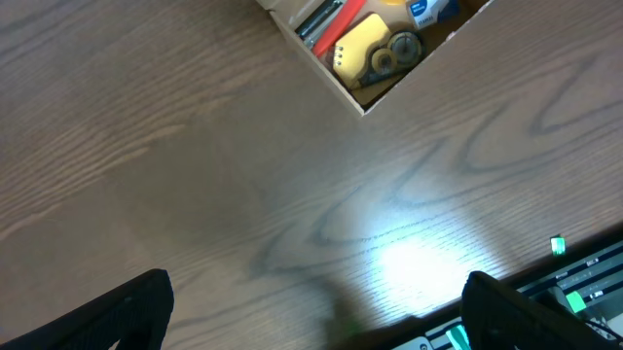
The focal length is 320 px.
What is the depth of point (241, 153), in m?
0.415
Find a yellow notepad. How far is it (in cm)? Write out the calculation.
Location: (368, 35)
Edge pixels: (342, 36), (368, 55)
Apparent size = √((368 − 342)² + (55 − 36)²) = 32 px
Real size ≈ 3.7 cm
Depth = focal length × real size / apparent size = 320 × 3.7 / 32 = 37.0 cm
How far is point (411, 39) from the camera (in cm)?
36.1
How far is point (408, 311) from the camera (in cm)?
42.2
